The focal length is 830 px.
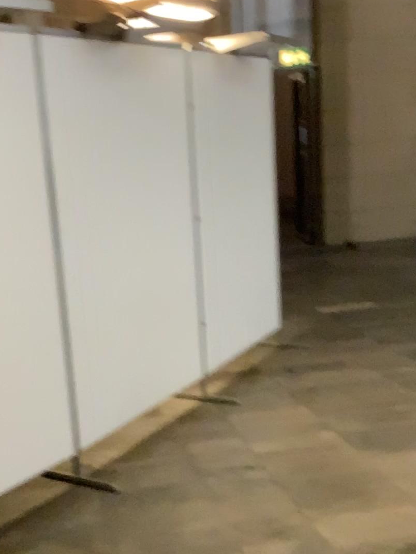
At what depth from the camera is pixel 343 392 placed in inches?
183

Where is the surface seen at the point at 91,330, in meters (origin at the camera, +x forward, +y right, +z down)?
(3.76, -0.53, 0.24)

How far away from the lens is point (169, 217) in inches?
172

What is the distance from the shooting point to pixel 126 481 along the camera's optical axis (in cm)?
368

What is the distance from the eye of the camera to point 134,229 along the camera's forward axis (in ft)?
13.3

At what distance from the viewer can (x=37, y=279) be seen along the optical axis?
3.44 m

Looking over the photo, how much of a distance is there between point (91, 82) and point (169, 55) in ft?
2.46

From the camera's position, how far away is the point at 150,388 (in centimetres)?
428

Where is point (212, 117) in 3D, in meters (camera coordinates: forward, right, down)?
(4.80, 0.02, -0.91)

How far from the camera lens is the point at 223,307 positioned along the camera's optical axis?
4982mm

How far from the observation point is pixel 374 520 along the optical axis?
3176mm

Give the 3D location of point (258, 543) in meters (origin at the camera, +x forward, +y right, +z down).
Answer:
(3.05, 0.19, 0.99)

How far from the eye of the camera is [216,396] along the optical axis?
474 cm
